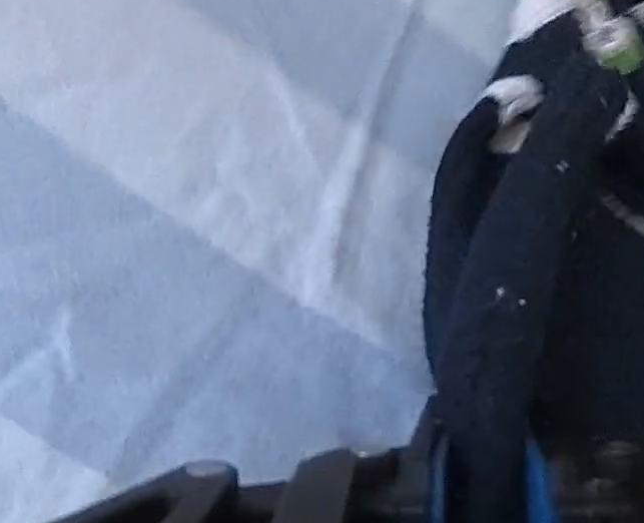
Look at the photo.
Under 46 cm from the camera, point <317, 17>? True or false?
True

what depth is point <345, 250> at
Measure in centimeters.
20.2

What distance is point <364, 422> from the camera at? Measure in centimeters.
18.4

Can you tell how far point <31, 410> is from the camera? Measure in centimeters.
15.1

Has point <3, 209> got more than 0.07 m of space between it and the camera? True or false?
True

